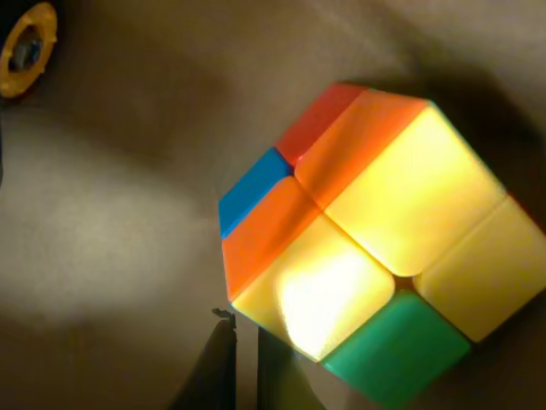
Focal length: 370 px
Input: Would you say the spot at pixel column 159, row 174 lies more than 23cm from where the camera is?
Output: No.
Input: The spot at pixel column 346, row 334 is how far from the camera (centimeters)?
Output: I'd estimate 8.6cm.
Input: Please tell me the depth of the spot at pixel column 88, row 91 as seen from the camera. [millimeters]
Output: Maybe 97mm.
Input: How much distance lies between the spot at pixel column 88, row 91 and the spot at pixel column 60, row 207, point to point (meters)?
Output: Straight line: 0.036m.
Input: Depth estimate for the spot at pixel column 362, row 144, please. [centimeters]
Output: Its depth is about 7.8cm.
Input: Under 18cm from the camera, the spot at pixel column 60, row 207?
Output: Yes.
